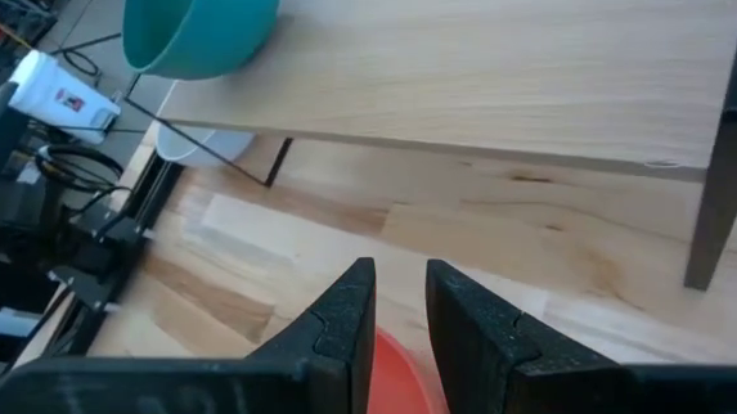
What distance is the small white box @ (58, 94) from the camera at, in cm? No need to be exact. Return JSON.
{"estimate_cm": 287}
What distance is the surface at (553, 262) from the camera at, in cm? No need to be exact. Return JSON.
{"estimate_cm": 29}
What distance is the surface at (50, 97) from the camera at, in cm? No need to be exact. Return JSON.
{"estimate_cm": 283}
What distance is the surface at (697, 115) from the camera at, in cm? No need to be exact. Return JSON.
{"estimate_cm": 14}
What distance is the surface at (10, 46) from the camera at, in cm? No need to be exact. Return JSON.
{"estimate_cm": 409}
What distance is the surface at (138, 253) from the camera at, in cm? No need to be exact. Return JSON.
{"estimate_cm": 58}
